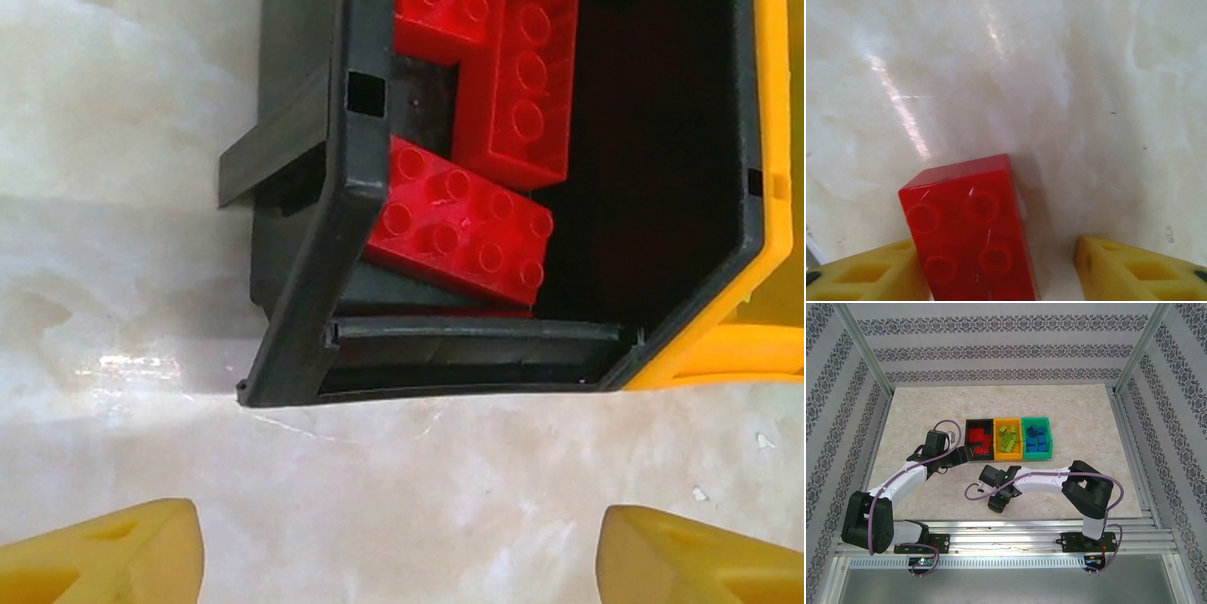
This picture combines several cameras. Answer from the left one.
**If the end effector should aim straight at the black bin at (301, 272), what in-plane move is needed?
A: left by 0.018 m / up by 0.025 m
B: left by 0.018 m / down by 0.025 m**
A

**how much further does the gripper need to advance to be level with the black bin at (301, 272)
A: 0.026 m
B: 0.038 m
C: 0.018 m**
B

